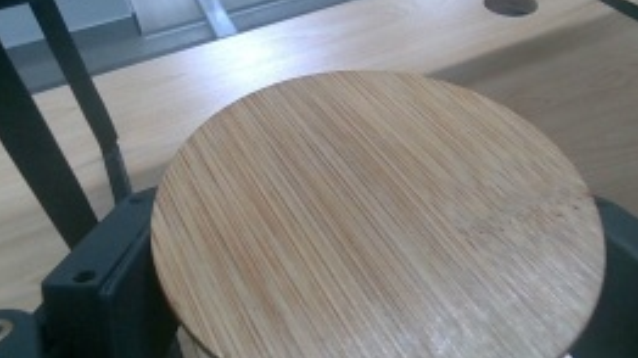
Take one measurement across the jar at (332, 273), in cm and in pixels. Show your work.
Physical span ≈ 5.3 cm
Edges: (157, 273), (602, 273)
Span in pixels = 602 − 157 = 445 px
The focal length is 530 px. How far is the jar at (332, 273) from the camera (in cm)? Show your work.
Distance = focal length × physical span ÷ span in pixels = 530 × 5.3 ÷ 445 = 6.3 cm
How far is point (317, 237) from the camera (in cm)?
6.5
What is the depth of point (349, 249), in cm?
6.4
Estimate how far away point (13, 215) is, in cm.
35.2
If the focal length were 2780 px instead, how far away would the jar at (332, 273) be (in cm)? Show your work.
Distance = focal length × physical span ÷ span in pixels = 2780 × 5.3 ÷ 445 = 33.1 cm
